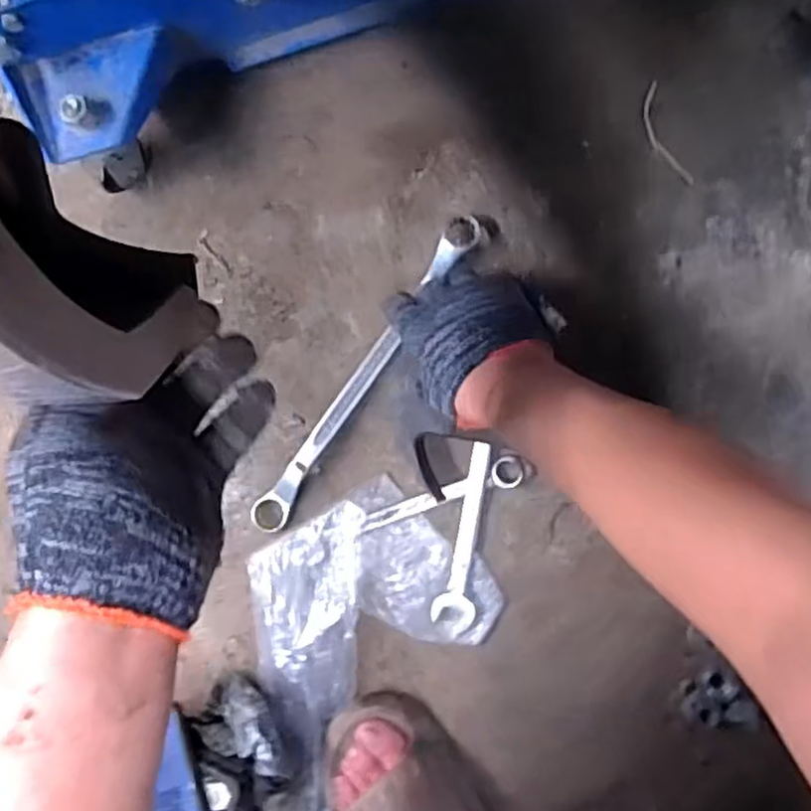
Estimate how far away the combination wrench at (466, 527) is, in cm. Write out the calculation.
Edges: (473, 443), (456, 636)
Actual size across the line of sight ≈ 17.0 cm
Size in the image = √((473 - 456)² + (636 - 443)²) = 194 px
Focal length ≈ 750 px
Depth = focal length · actual size / size in the image = 750 · 17.0 / 194 = 65.7 cm
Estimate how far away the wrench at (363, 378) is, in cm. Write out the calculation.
Edges: (482, 215), (258, 527)
Actual size across the line of sight ≈ 33.1 cm
Size in the image = √((482 - 258)² + (527 - 215)²) = 384 px
Depth = focal length · actual size / size in the image = 750 · 33.1 / 384 = 64.6 cm
